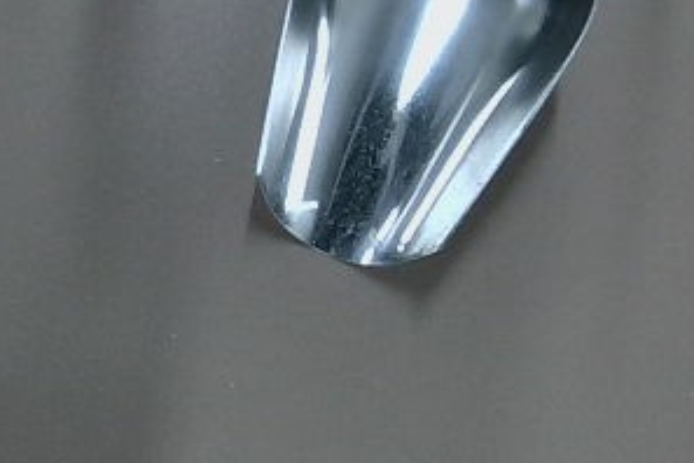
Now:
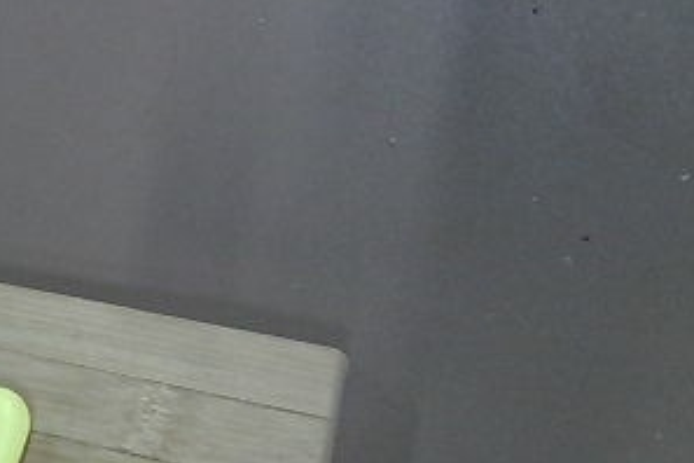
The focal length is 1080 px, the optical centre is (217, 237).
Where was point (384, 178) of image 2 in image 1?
out of view
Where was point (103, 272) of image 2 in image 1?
out of view
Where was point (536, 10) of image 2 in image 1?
out of view
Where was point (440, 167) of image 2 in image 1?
out of view
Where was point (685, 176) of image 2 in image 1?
out of view
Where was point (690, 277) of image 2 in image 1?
out of view
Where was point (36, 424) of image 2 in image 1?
out of view
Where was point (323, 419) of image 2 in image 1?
out of view
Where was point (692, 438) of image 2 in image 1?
out of view
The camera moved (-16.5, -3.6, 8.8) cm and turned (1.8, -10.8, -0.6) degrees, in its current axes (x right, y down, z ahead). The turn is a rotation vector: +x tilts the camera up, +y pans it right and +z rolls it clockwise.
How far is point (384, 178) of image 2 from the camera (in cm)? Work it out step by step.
In image 1: out of view, so can't triangulate
Depth by eye ≈ 33.9 cm
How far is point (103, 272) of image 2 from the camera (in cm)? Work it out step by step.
In image 1: out of view, so can't triangulate
Depth by eye ≈ 35.2 cm
